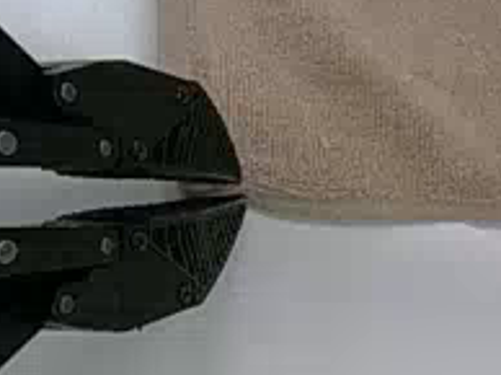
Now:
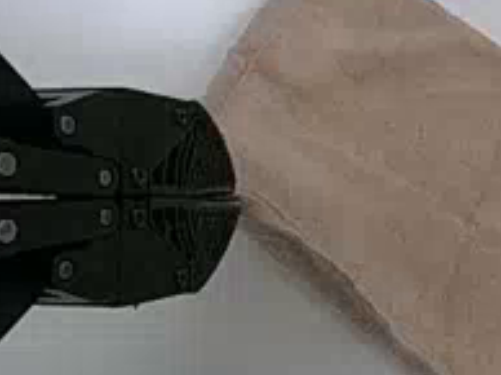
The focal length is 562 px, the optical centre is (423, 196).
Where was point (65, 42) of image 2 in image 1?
out of view
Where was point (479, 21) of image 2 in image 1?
out of view
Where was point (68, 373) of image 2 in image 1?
out of view
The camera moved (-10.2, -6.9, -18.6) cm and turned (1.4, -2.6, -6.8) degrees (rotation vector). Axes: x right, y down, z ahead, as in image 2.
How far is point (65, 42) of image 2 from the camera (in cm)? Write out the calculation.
Same point in image 1: out of view, so can't triangulate
Depth ≈ 29.7 cm
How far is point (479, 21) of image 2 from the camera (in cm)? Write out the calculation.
Same point in image 1: out of view, so can't triangulate
Depth ≈ 46.6 cm
